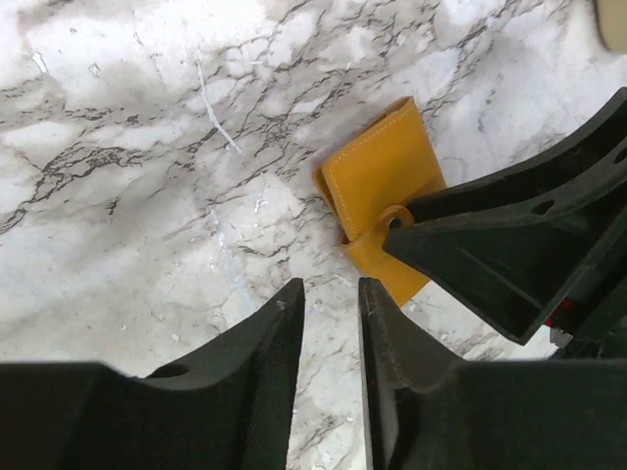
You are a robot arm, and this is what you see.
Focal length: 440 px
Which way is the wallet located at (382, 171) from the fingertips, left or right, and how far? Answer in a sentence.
I need to move sideways to line up with the wallet located at (382, 171), and the move is 1 in right.
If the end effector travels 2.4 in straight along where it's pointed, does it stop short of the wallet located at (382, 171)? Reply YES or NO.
YES
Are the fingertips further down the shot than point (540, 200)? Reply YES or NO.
YES.
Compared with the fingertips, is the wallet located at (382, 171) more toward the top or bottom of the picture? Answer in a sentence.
The wallet located at (382, 171) is closer to the top edge than the fingertips.
